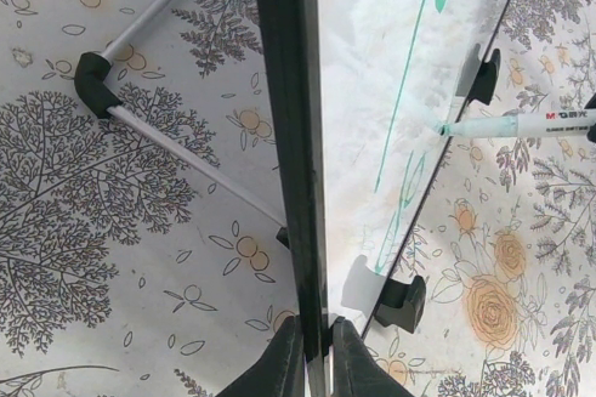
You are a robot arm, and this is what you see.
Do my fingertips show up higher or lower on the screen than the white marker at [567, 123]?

Lower.

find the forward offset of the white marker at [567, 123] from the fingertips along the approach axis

Approximately 9.1 cm.

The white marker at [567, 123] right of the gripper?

Yep.

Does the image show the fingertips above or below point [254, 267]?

Below.

